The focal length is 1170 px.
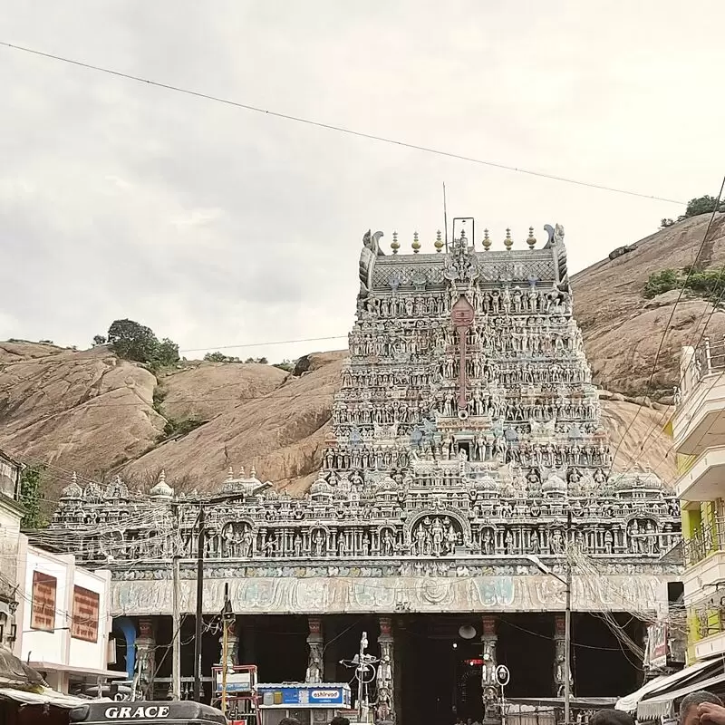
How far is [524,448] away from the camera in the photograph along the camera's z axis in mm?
66125

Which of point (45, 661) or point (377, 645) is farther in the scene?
point (377, 645)

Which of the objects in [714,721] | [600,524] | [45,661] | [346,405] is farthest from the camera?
[346,405]

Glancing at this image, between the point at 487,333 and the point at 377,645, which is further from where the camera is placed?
the point at 487,333

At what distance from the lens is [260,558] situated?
175 ft

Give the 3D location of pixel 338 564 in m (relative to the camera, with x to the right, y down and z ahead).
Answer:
(-1.08, 9.04, 52.53)

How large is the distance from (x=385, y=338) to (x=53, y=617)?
1691 inches

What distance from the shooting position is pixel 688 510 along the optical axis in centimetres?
3069

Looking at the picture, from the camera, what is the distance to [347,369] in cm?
7156

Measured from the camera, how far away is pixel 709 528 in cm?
2736

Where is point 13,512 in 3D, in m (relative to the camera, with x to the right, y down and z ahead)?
(-8.74, 3.75, 29.33)

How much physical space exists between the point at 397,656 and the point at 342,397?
64.4 ft

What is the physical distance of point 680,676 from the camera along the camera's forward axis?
21797mm

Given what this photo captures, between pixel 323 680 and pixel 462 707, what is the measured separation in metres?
10.7

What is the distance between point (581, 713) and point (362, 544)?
15958mm

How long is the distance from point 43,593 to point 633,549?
29.1 meters

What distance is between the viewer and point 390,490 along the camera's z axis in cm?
5634

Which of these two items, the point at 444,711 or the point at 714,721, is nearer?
the point at 714,721

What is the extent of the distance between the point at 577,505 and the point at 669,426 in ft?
77.9

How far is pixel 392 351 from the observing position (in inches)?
2876

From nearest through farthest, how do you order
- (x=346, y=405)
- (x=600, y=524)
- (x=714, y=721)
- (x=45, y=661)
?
(x=714, y=721) → (x=45, y=661) → (x=600, y=524) → (x=346, y=405)

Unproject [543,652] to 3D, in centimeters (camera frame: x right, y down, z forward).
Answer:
(925, 1481, 5994)

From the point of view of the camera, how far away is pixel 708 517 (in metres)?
28.2
